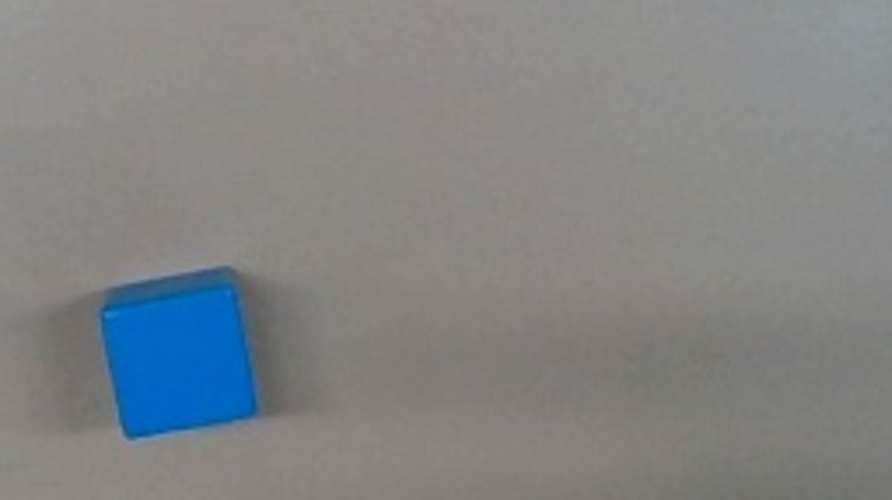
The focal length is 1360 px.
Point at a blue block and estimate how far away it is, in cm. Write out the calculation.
Position in the image: (176, 351)
Edges: (164, 277), (191, 429)
Span in the image = √((191 − 164)² + (429 − 277)²) = 154 px
Physical span ≈ 5.6 cm
Distance = focal length × physical span ÷ span in the image = 1360 × 5.6 ÷ 154 = 49.5 cm
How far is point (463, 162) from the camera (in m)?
0.535
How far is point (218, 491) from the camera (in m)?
0.549
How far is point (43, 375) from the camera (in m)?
0.538
